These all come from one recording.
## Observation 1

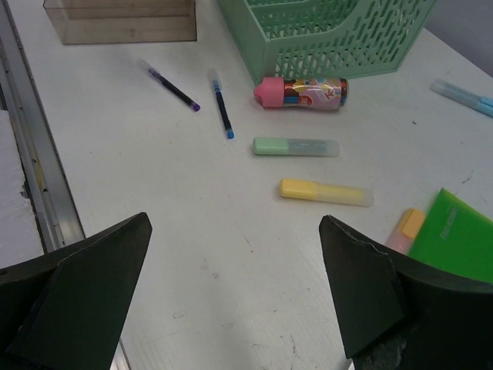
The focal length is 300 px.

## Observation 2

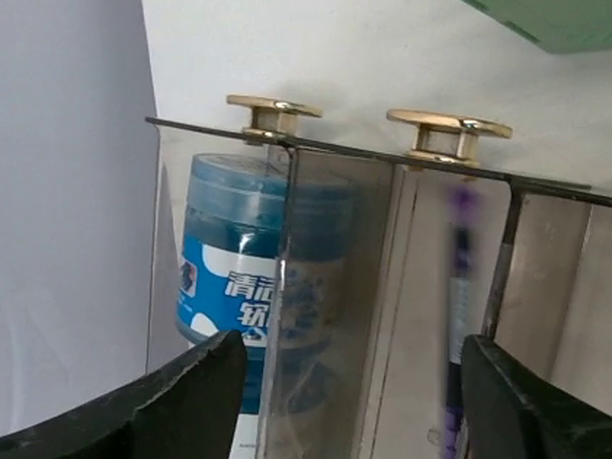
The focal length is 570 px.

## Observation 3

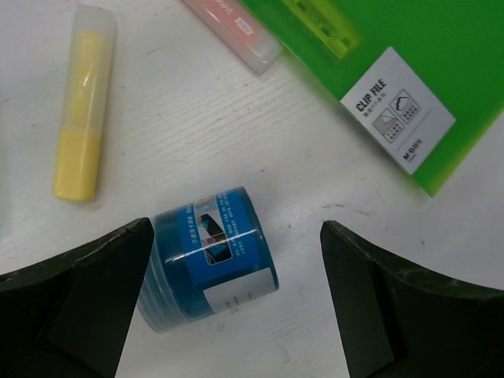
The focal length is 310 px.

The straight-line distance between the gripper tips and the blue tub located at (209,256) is 0.020 meters.
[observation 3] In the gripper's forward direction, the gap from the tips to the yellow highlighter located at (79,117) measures 0.069 meters.
